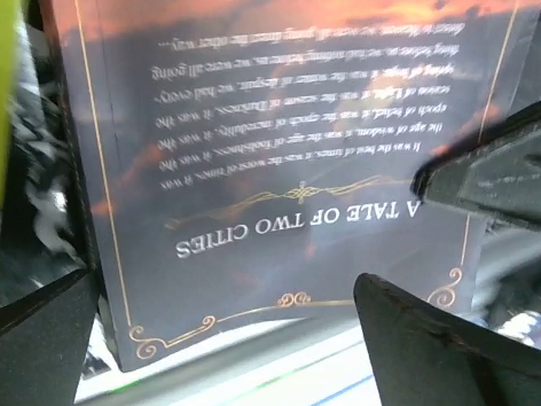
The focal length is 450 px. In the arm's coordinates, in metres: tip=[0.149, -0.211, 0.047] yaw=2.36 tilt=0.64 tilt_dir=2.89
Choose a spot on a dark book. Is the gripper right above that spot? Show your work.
Dark book: pixel (261, 98)
Spot straight below the gripper: (210, 268)
Gap right in the picture ~ 0.019 m
Gap up in the picture ~ 0.057 m
Picture right, in the arm's axes = (cos(yaw), sin(yaw)) = (cos(2.36), sin(2.36)) = (-0.710, 0.704)
Picture up, in the arm's axes = (-sin(yaw), cos(yaw)) = (-0.704, -0.710)
Move = gap right * picture right + gap up * picture up = 0.019 * (-0.710, 0.704) + 0.057 * (-0.704, -0.710) = (-0.054, -0.027) m
New position = tip + move = (0.149, -0.211) + (-0.054, -0.027) = (0.095, -0.238) m
Length of the move = sqrt((-0.054)**2 + (-0.027)**2) = 0.060 m
Lined up (within 0.02 m)? 0.060 >= 0.02, so no
